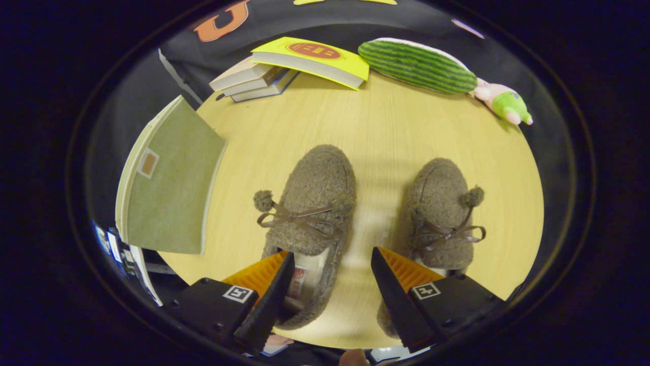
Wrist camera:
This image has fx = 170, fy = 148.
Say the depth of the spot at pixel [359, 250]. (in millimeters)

182 mm

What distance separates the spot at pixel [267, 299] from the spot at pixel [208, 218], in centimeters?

26.0 cm

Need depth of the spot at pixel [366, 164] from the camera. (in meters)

0.224 m

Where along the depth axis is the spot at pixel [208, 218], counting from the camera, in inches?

9.6 in

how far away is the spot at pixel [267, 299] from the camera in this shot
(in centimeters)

6.7 cm

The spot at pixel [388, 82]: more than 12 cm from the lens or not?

yes

